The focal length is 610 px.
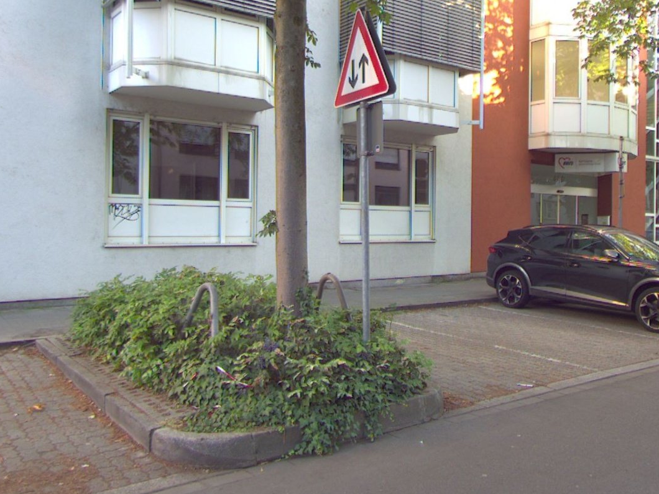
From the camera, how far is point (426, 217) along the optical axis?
1419 cm

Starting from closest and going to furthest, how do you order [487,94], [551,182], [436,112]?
1. [436,112]
2. [487,94]
3. [551,182]

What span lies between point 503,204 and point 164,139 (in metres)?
8.78

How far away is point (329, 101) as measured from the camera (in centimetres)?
527

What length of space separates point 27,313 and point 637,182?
61.5 feet

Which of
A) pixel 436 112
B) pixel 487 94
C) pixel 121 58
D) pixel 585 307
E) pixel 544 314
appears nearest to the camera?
pixel 121 58

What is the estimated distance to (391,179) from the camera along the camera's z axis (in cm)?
1646

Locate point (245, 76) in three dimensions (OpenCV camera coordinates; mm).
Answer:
(-1372, -2668, 9858)

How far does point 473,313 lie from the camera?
10134 millimetres

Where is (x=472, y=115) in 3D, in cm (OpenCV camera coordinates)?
(359, -318, 1526)

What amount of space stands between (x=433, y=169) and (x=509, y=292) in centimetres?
349

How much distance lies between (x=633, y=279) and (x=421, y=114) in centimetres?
500

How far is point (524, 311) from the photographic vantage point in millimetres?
10362

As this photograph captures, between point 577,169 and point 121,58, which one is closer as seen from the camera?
point 121,58

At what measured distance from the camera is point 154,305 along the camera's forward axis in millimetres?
5236

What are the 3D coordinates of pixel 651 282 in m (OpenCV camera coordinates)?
(4.87, 0.51, 9.22)

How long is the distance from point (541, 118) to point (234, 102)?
354 inches

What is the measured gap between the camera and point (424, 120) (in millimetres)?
12576

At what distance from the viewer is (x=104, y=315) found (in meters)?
6.18

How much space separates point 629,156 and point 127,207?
1656 centimetres

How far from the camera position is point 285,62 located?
4.91 meters

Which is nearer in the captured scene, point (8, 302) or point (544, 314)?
point (8, 302)
